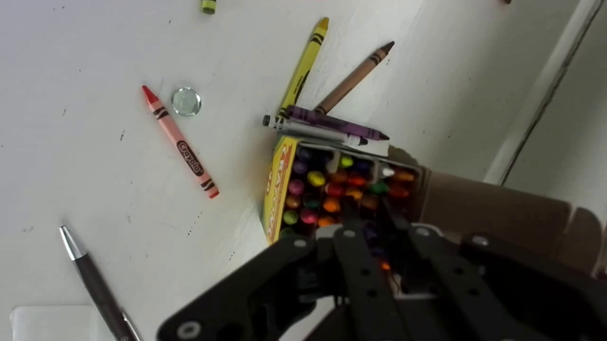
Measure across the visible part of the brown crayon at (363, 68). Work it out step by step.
Actual size: about 8.1 cm
Edges: (319, 112), (392, 41)
Size in pixels = sqrt((392 - 319)^2 + (112 - 41)^2) = 102 px
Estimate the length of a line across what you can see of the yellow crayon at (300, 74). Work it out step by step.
Actual size: about 7.9 cm
Edges: (282, 116), (326, 17)
Size in pixels = sqrt((326 - 282)^2 + (116 - 17)^2) = 108 px
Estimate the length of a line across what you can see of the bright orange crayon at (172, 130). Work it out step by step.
Actual size: about 9.1 cm
Edges: (142, 85), (215, 196)
Size in pixels = sqrt((215 - 142)^2 + (196 - 85)^2) = 133 px
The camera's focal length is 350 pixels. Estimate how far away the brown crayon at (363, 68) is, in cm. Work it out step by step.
Depth = focal length * actual size / size in pixels = 350 * 8.1 / 102 = 27.8 cm
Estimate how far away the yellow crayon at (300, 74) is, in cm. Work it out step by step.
Depth = focal length * actual size / size in pixels = 350 * 7.9 / 108 = 25.6 cm
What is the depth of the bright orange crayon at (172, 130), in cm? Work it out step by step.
Depth = focal length * actual size / size in pixels = 350 * 9.1 / 133 = 23.9 cm
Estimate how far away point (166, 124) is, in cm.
24.3
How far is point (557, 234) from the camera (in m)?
0.13
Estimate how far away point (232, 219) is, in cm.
27.2
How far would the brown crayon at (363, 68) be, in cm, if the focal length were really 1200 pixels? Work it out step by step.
Depth = focal length * actual size / size in pixels = 1200 * 8.1 / 102 = 95.3 cm
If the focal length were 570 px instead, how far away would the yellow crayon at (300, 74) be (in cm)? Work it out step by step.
Depth = focal length * actual size / size in pixels = 570 * 7.9 / 108 = 41.7 cm
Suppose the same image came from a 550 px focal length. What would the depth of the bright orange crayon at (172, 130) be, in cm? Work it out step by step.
Depth = focal length * actual size / size in pixels = 550 * 9.1 / 133 = 37.6 cm
